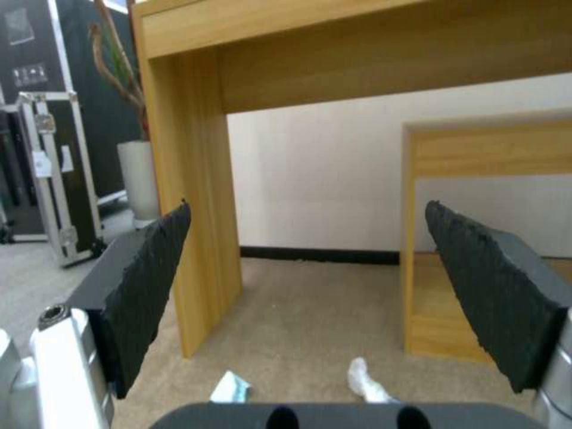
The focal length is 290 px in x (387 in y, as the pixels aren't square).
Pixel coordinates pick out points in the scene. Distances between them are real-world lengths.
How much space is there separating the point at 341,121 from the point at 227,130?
0.492 m

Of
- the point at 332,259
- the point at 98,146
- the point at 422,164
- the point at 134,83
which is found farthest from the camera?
the point at 98,146

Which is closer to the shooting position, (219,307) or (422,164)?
(422,164)

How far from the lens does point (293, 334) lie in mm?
954

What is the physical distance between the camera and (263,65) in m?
1.019

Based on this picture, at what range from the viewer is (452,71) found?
84.7cm

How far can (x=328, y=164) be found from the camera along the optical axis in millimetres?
1302

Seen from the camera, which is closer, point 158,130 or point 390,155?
point 158,130

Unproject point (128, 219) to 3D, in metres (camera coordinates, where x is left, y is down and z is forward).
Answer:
(1.305, 0.033, 2.330)

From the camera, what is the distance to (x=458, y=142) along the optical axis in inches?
27.69

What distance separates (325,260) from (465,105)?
29.53 inches

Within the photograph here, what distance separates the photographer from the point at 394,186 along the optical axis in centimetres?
122.9

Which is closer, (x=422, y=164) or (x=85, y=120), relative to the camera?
(x=422, y=164)

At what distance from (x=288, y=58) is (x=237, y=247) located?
593 millimetres

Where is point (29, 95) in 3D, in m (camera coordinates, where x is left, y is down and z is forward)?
(1.304, -0.449, 1.432)

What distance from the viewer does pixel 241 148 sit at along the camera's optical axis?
1.419m

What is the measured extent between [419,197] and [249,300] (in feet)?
2.541

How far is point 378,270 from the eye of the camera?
1.249 meters

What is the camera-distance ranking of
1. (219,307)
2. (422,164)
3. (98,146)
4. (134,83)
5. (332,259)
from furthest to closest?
(98,146), (134,83), (332,259), (219,307), (422,164)

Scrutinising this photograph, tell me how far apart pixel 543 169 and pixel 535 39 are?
1.027 ft

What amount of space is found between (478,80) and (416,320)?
558 mm

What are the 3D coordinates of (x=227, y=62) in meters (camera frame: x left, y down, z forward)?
(0.224, -0.421, 1.058)

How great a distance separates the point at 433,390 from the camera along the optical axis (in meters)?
0.716
